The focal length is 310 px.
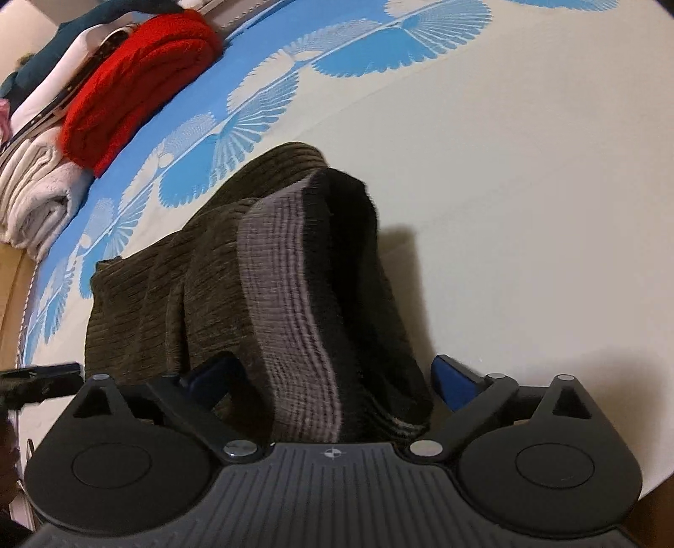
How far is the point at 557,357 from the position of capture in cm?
13.1

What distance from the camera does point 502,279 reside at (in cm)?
16.1

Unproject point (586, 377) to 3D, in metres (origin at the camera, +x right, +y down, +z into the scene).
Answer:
(0.129, 0.048, 0.118)

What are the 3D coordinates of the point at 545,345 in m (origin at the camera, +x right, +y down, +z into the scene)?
(0.110, 0.032, 0.136)

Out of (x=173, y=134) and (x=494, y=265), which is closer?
(x=494, y=265)

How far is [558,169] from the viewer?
16.5 cm

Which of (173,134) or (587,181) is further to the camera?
(173,134)

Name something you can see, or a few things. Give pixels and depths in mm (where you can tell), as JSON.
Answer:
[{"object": "folded red knit", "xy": [139, 80], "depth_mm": 601}, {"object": "pants", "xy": [177, 303]}, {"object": "grey striped waistband", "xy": [286, 303]}]

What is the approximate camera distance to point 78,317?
1.432ft

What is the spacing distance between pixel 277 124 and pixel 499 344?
329 mm

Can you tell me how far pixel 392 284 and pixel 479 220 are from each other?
2.73 inches

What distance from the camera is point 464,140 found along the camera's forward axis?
0.21 meters

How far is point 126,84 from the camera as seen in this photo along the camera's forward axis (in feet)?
1.93

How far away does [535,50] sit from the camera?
20.8cm

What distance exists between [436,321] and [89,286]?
58.6 centimetres

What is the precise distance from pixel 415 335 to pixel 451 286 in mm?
35

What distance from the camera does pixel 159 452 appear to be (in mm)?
51

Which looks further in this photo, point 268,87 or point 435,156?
point 268,87
